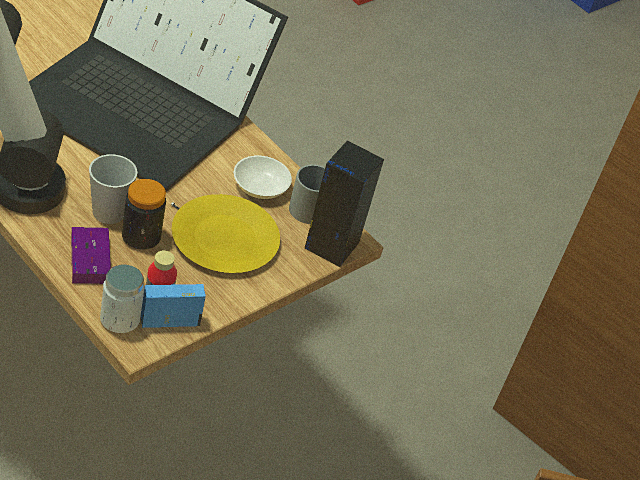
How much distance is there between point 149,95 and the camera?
2.435 meters

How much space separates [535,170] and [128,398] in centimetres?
137.5

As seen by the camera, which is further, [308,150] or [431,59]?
[431,59]

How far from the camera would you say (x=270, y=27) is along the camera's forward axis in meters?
2.378

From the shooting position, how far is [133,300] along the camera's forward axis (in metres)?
1.995

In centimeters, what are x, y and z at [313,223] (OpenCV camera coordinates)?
(-1.1, -2.8, 220.6)

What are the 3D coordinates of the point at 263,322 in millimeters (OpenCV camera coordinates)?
(-130, 190, 3039)

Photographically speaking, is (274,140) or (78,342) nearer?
(78,342)

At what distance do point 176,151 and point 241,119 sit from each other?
15.2 centimetres

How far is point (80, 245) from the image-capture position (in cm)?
212.8

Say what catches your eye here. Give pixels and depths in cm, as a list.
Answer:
- cup [110,186]: 213.1 cm
- mug [306,192]: 224.8 cm

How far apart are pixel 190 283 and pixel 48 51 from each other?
24.52 inches

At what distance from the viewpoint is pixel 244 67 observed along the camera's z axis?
2408mm

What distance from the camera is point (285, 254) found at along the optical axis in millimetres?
2234

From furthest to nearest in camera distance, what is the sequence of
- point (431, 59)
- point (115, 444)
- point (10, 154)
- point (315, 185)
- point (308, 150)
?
1. point (431, 59)
2. point (308, 150)
3. point (115, 444)
4. point (315, 185)
5. point (10, 154)

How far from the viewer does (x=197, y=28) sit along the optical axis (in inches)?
95.69

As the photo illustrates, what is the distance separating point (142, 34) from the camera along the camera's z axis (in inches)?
97.38

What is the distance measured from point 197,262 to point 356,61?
1751 mm
